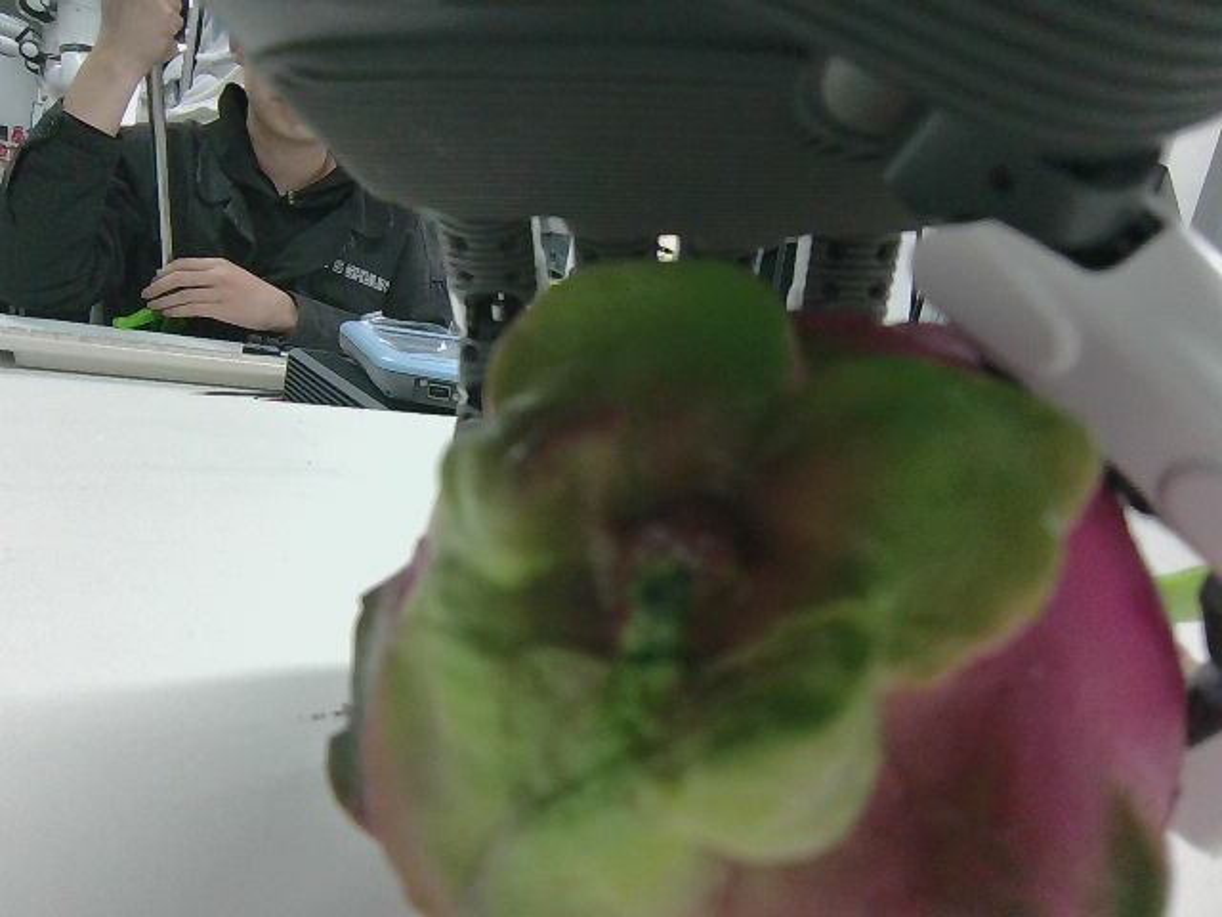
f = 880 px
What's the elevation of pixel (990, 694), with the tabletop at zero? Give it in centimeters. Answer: 8.4 centimetres
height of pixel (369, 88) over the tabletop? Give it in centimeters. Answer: 12.3 centimetres
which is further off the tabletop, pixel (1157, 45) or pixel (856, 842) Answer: Pixel (1157, 45)
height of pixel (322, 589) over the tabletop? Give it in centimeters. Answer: 0.0 centimetres
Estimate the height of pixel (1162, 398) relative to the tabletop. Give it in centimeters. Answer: 11.2 centimetres
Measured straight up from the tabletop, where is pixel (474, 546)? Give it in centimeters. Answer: 8.6 centimetres
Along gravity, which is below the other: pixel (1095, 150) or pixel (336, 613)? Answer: Pixel (336, 613)
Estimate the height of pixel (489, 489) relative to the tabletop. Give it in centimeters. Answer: 9.1 centimetres
